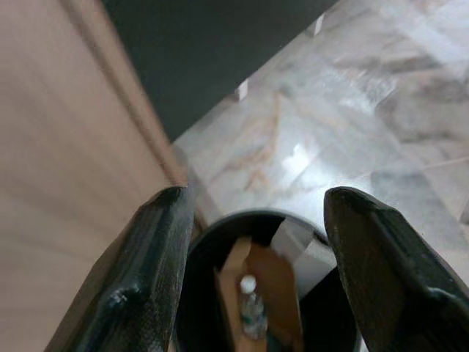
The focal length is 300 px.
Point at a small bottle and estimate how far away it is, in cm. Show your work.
Location: (253, 311)
Edges: (240, 309), (263, 305)
Apparent span = sqrt((263 - 240)^2 + (309 - 305)^2) = 23 px
Actual span: about 5.0 cm
Distance = focal length * actual span / apparent span = 300 * 5.0 / 23 = 65.2 cm
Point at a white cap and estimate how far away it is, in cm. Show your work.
Location: (248, 281)
Edges: (248, 275), (248, 293)
Apparent span = 293 - 275 = 18 px
Actual span: about 3.5 cm
Distance = focal length * actual span / apparent span = 300 * 3.5 / 18 = 58.3 cm
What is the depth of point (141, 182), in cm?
31.4
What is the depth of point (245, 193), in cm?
85.0
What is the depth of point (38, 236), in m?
0.239
